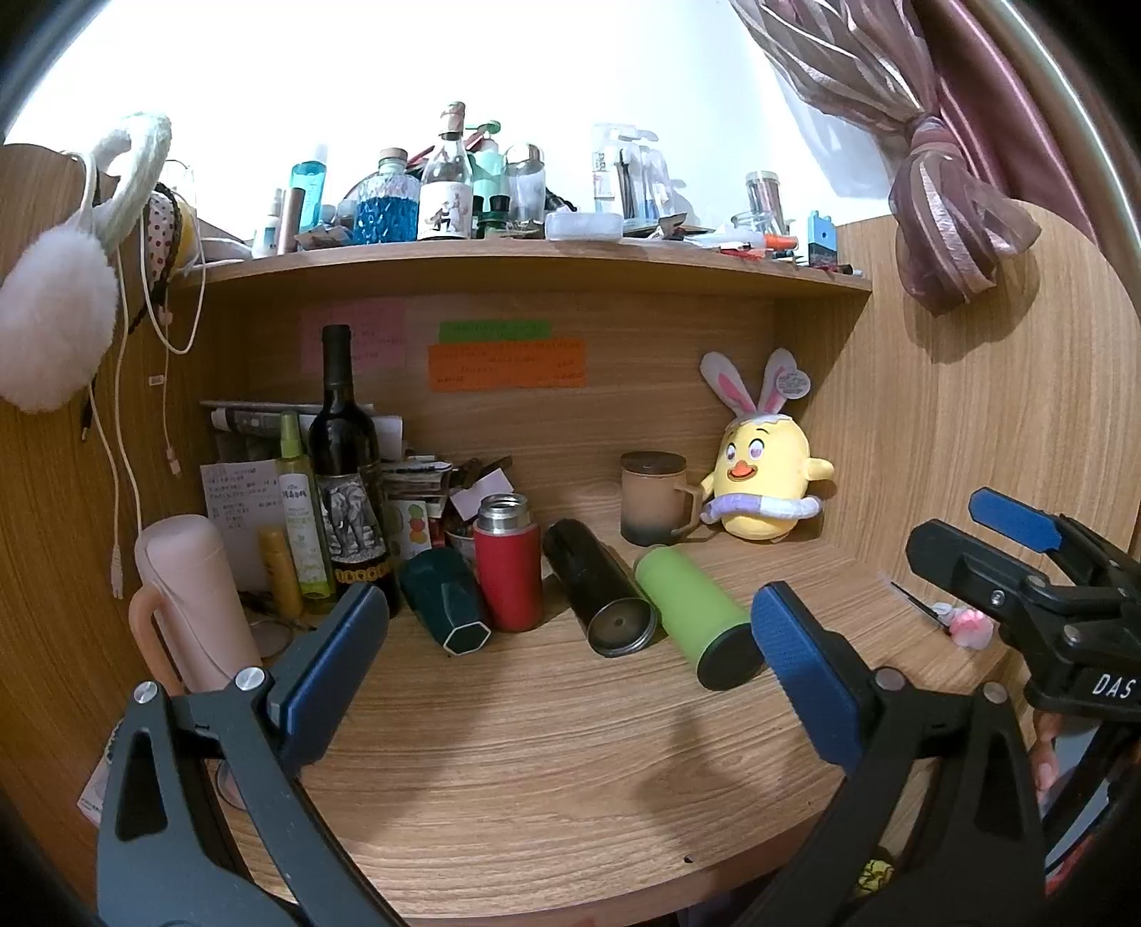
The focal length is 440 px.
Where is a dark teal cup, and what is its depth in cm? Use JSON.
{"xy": [444, 601], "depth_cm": 35.7}
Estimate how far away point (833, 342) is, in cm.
50.7
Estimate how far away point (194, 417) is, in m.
0.324
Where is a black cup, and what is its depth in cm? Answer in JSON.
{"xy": [597, 594], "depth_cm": 36.6}
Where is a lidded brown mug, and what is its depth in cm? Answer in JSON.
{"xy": [655, 498], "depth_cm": 55.5}
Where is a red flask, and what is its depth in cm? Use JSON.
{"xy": [507, 564], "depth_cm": 37.7}
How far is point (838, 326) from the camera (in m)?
0.493
